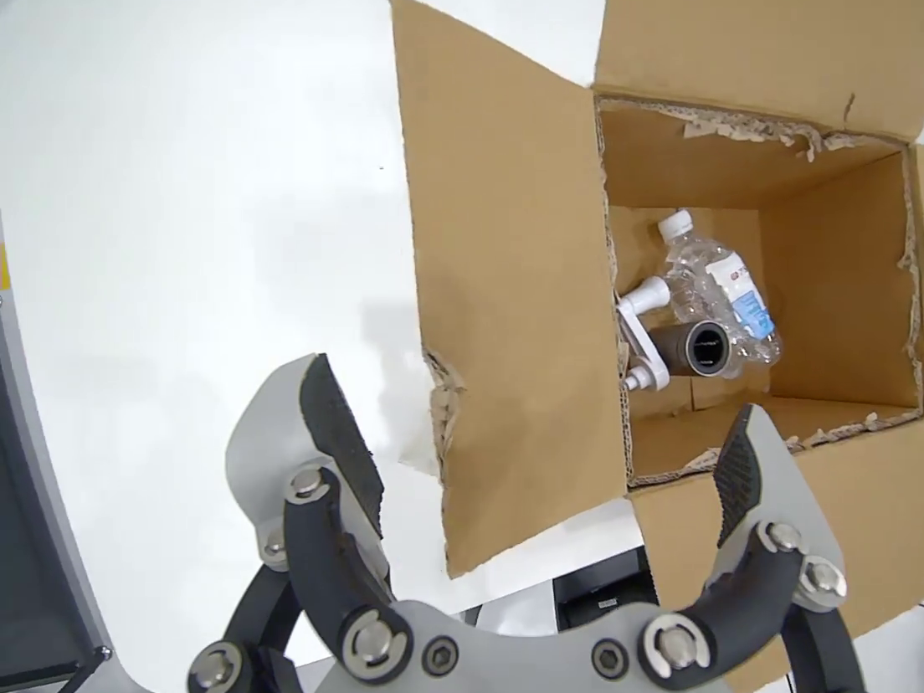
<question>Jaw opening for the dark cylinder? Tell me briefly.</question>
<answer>Close to 62 millimetres.</answer>
